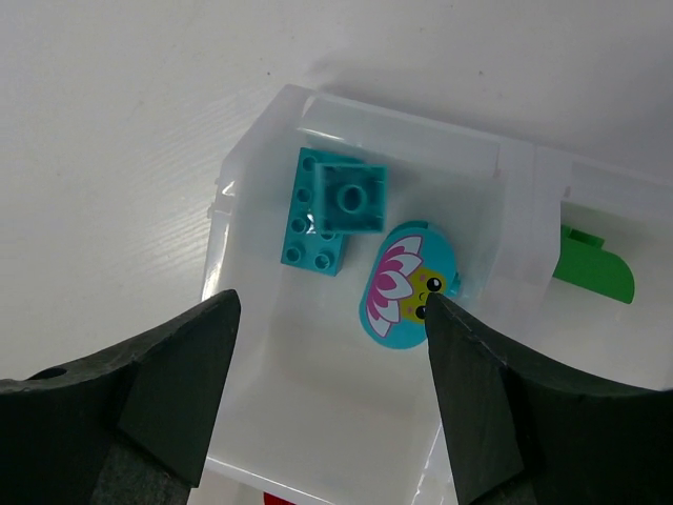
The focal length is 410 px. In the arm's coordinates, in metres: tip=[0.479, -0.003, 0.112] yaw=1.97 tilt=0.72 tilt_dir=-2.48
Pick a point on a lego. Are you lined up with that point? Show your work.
Lego: pixel (349, 189)
Spot straight below the gripper: (371, 255)
Error right in the picture ≈ -0.006 m
Error up in the picture ≈ 0.038 m
Picture right, in the arm's axes = (cos(yaw), sin(yaw)) = (cos(1.97), sin(1.97)) = (-0.389, 0.921)
Picture up, in the arm's axes = (-sin(yaw), cos(yaw)) = (-0.921, -0.389)
Move = error right × picture right + error up × picture up = -0.006 × (-0.389, 0.921) + 0.038 × (-0.921, -0.389) = (-0.033, -0.020) m
Goal = tip + move = (0.479, -0.003) + (-0.033, -0.020) = (0.446, -0.023) m
Length of the move = √((-0.033)² + (-0.020)²) = 0.039 m
Lined up (within 0.02 m)? 0.039 ≥ 0.02, so no
